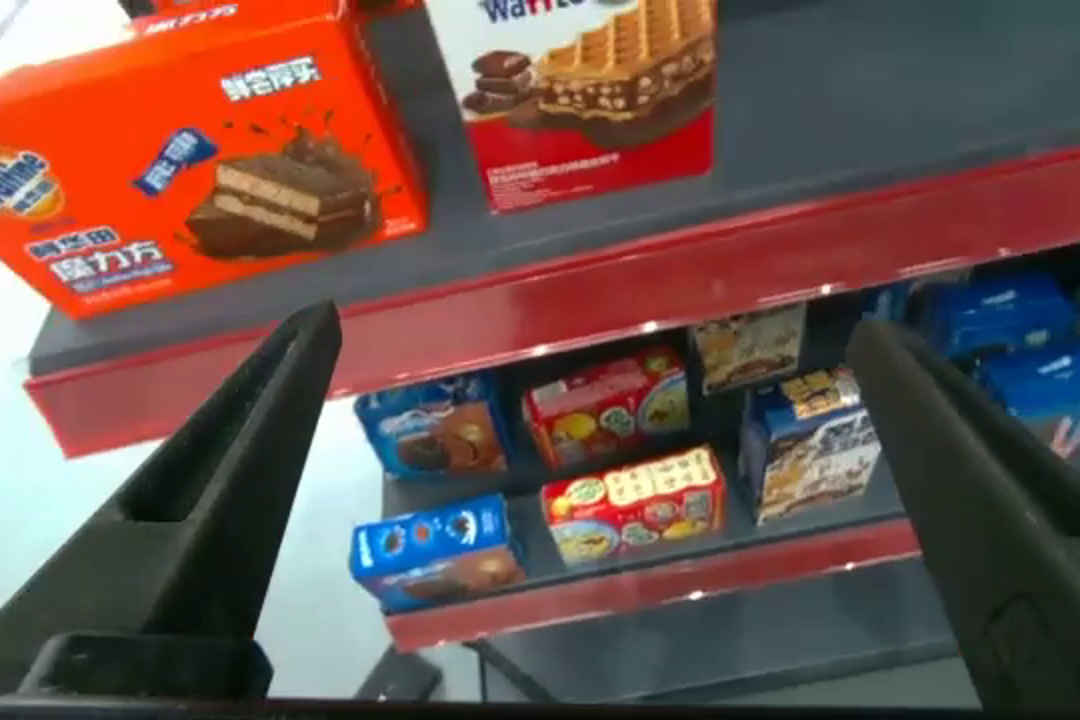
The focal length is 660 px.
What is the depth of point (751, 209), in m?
0.267
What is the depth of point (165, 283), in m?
0.291
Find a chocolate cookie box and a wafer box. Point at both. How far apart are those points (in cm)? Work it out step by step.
Chocolate cookie box: pixel (433, 421), depth ≈ 65.1 cm
Wafer box: pixel (585, 73), depth ≈ 23.4 cm
Gap across the image ≈ 20.3 cm
Depth gap = 65.1 - 23.4 = 41.7 cm
Distance = √(gap across the image² + depth gap²) = √(20.3² + 41.7²) = 46.4 cm
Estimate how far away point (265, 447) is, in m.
0.096
